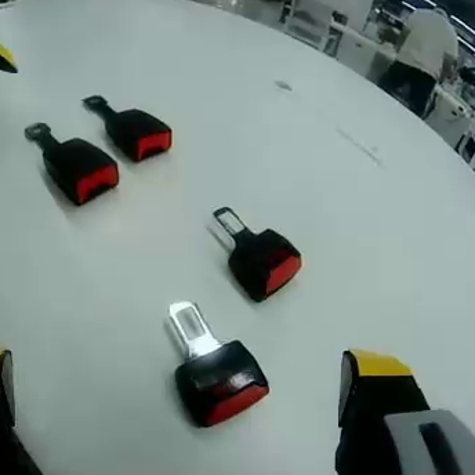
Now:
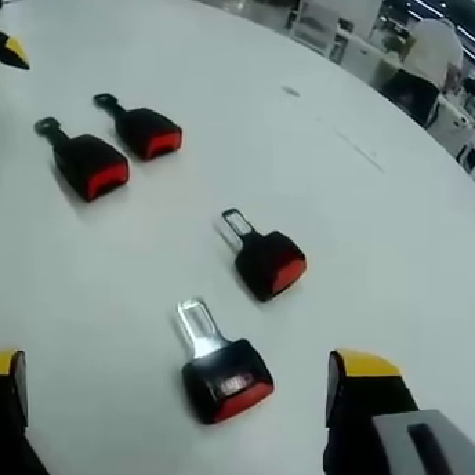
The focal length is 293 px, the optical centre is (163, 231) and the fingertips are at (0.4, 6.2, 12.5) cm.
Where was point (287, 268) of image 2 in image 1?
[281, 267]
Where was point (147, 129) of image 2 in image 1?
[136, 130]
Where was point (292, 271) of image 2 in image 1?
[286, 270]
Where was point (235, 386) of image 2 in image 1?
[229, 389]
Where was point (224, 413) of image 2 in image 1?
[218, 416]
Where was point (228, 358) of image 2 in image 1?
[221, 360]
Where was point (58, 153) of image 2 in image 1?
[47, 159]
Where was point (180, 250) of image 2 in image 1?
[171, 251]
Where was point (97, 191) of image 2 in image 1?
[87, 194]
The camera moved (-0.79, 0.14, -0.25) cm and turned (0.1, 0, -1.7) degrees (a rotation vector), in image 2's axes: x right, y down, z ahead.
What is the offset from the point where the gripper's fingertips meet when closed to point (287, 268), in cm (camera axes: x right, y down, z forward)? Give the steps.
In image 1: (281, 267)
Lens distortion: small
Without the rotation = (281, 267) rotated by (-0.1, 0, 1.7) degrees = (280, 271)
Shift in x = 280 - 287 = -7 px, too small to triangulate
Depth by eye ~ 22.7 cm
Right of the camera ~ 10.3 cm
Down from the camera ~ 3.1 cm
Offset = (right, down, depth) - fingertips = (10.3, 3.1, 22.7) - (0.4, 6.2, 12.5) = (9.9, -3.1, 10.2) cm
Would closing now pinch that exact spot? no
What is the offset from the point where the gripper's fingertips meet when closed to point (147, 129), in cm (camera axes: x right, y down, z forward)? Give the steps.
In image 1: (136, 130)
Lens distortion: small
Without the rotation = (136, 130) rotated by (-0.1, 0, 1.7) degrees = (139, 130)
Shift in x = 139 - 147 = -8 px, too small to triangulate
Depth by eye ~ 30.6 cm
Right of the camera ~ -1.8 cm
Down from the camera ~ -11.2 cm
Offset = (right, down, depth) - fingertips = (-1.8, -11.2, 30.6) - (0.4, 6.2, 12.5) = (-2.2, -17.4, 18.1) cm
Would closing now pinch that exact spot? no
